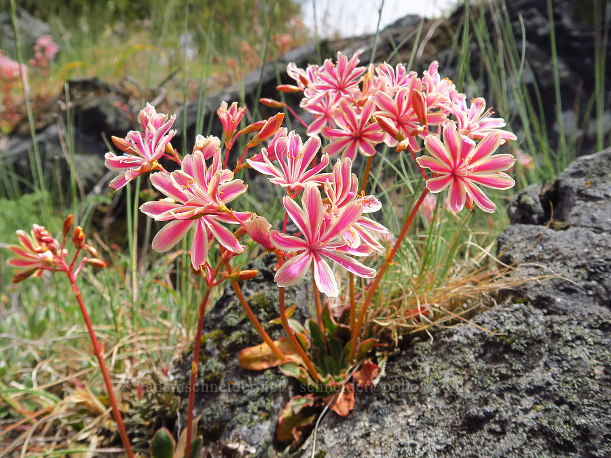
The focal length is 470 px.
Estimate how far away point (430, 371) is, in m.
0.199
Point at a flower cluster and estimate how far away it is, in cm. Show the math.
Location: (405, 123)
Endpoints: (287, 70), (513, 182)
Size in the image = √((513 - 287)² + (182 - 70)²) = 252 px
Physical size ≈ 9.0 cm
Depth = focal length · physical size / size in the image = 470 · 9.0 / 252 = 16.8 cm
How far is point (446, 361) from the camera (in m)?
0.198
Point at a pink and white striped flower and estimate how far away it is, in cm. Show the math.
Location: (197, 206)
Endpoints: (193, 266), (202, 153)
Size in the image = √((202 - 193)² + (266 - 153)²) = 113 px
Physical size ≈ 3.2 cm
Depth = focal length · physical size / size in the image = 470 · 3.2 / 113 = 13.3 cm
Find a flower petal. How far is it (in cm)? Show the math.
Location: (325, 277)
Endpoints: (314, 253), (333, 296)
Size in the image = √((333 - 314)² + (296 - 253)²) = 47 px
Physical size ≈ 1.4 cm
Depth = focal length · physical size / size in the image = 470 · 1.4 / 47 = 14.0 cm
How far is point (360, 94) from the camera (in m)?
0.177
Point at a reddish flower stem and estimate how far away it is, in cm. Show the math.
Location: (382, 273)
Endpoints: (348, 359), (426, 187)
Size in the image = √((426 - 348)² + (359 - 187)²) = 189 px
Physical size ≈ 7.3 cm
Depth = focal length · physical size / size in the image = 470 · 7.3 / 189 = 18.2 cm
